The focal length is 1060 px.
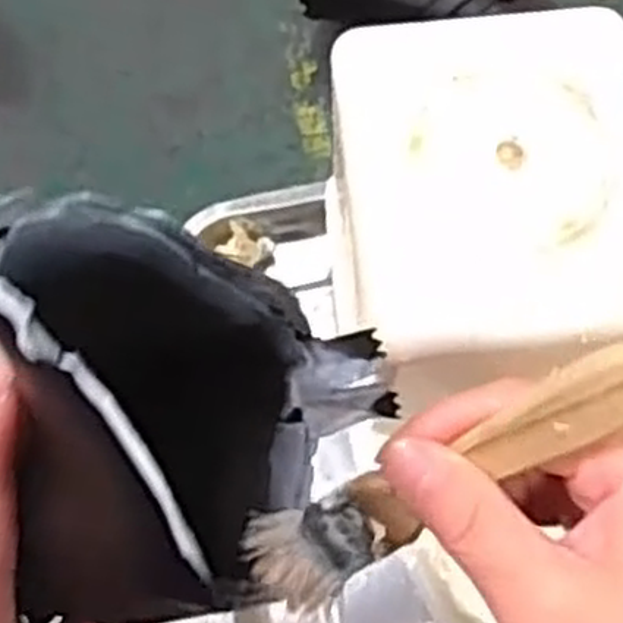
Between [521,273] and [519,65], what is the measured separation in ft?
0.30

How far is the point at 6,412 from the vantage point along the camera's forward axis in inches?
9.99

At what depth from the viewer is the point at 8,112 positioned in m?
0.71

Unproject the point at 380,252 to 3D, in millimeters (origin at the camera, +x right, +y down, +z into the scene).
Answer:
(27, -23, 410)

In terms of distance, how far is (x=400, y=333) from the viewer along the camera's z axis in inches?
15.70

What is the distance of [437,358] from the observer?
39.6 cm

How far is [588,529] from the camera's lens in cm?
26.3

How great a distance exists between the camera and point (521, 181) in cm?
41.4

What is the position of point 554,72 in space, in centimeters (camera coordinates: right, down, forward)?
(10.1, -9.9, 42.7)

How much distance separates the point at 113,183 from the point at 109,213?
44.4cm

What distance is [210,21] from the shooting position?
724 millimetres

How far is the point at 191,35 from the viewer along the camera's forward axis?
721 millimetres

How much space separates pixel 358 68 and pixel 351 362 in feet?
0.60

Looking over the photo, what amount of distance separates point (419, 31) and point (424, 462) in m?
0.23

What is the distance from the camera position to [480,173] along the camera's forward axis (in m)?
0.42

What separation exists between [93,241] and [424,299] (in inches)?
7.49

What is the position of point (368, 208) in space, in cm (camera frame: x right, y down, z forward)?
(2.3, -4.1, 41.6)

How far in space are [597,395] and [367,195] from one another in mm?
190
